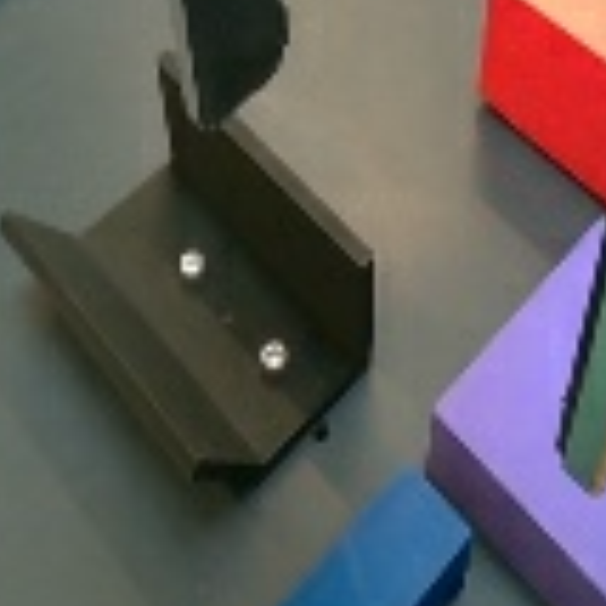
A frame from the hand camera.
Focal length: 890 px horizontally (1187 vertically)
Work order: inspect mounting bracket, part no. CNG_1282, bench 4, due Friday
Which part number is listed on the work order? CNG_1282
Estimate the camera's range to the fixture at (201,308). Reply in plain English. Looks like 36.2 cm.
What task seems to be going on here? Possibly handling or sorting parts, though it isn't certain
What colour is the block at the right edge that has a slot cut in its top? Purple
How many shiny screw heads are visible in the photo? There are two shiny screw heads.
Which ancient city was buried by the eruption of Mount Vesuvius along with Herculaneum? Pompeii
